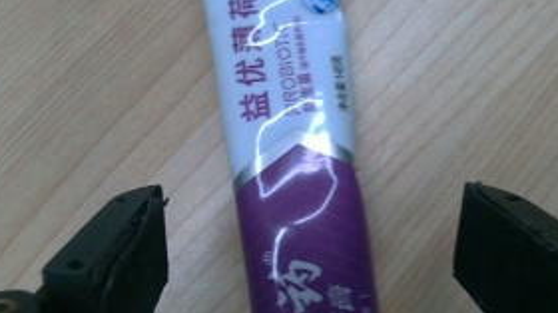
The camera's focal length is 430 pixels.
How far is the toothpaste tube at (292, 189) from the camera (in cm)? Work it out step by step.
True size ≈ 3.2 cm
Opposite edges: (236, 196), (357, 183)
Size in pixels = √((357 − 236)² + (196 − 183)²) = 122 px
Depth = focal length × true size ÷ size in pixels = 430 × 3.2 ÷ 122 = 11.3 cm
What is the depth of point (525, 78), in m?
0.125
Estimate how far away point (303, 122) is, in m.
0.115
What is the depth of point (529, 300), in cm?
7.5
